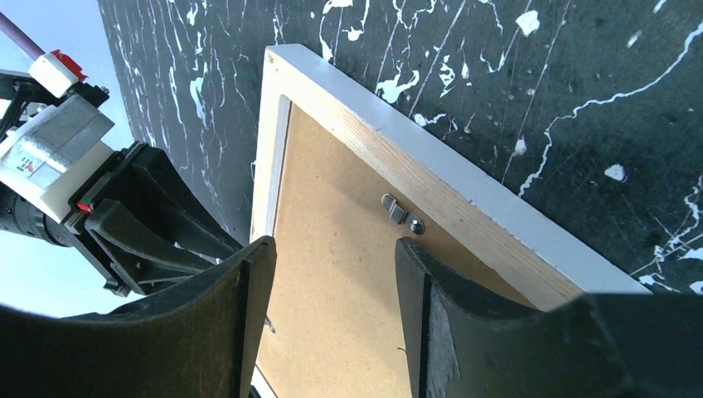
Question: If you want to line up with the small metal clip, is it a left or a right move?
Answer: right

Question: Work out how far left or right the brown backing board at (332, 356) is from the claw. Give it in mm.
Answer: 5 left

Question: How far ahead of the fingertips, along the gripper's axis, is the small metal clip? Give it in mm.
Answer: 8

